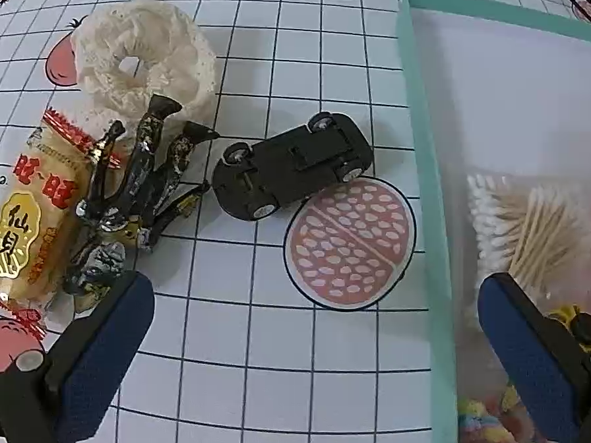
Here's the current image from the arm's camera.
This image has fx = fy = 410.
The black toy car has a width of 1.3 inches.
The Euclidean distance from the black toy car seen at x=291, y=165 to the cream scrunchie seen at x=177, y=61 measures 3.6 inches.
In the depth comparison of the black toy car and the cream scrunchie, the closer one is the black toy car.
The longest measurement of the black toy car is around 2.9 inches.
